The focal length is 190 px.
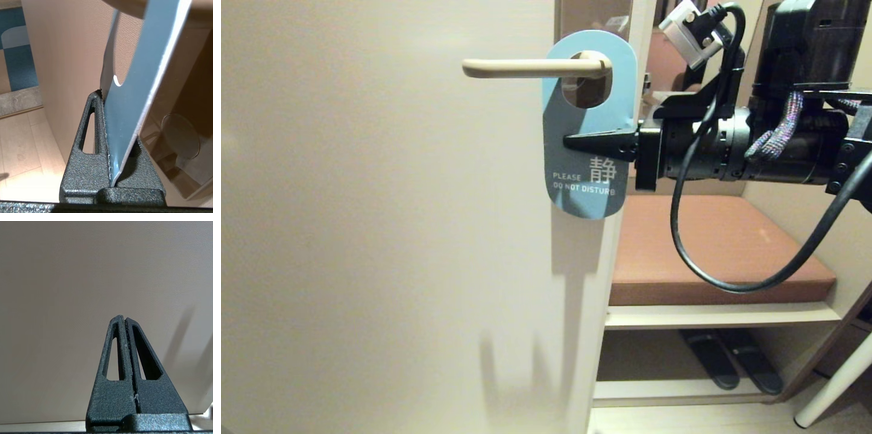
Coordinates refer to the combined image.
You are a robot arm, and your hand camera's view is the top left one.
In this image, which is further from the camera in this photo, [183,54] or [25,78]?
[25,78]

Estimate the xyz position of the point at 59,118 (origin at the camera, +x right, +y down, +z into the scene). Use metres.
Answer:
(-0.194, 0.050, 0.759)

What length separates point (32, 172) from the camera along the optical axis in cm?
99.2

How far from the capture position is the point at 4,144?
1089 mm

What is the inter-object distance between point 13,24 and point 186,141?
2.390m

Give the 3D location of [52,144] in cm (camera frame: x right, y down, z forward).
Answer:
(-32.0, 22.7, 110.4)

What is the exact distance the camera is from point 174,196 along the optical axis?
0.181 meters

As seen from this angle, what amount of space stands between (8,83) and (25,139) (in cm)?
54.8

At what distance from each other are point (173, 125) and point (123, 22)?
0.101 metres

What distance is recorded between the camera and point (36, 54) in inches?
32.93

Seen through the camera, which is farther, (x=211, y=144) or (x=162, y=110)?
(x=162, y=110)

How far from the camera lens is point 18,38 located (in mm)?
1842

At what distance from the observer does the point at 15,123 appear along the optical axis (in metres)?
1.189

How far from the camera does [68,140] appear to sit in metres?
0.726

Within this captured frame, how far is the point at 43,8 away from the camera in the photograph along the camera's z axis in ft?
1.498

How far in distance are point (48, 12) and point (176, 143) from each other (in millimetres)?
410

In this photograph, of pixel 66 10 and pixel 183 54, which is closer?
pixel 183 54
